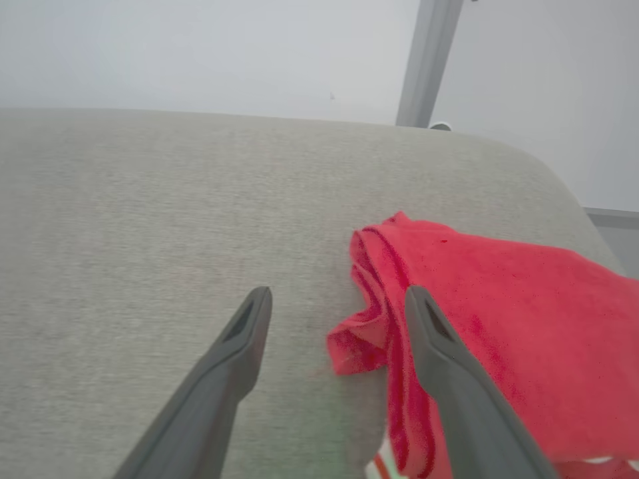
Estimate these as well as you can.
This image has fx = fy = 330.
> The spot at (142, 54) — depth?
Roughly 466 millimeters from the viewpoint.
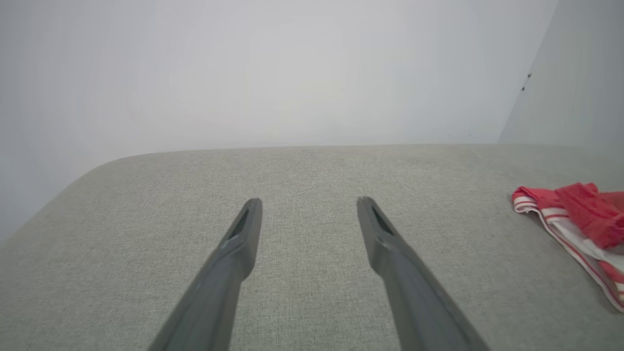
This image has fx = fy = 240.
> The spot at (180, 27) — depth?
Roughly 494 millimeters from the viewpoint.
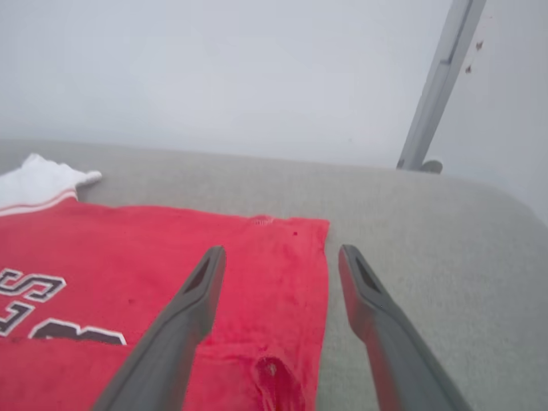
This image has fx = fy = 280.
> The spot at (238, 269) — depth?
Roughly 258 millimeters from the viewpoint.
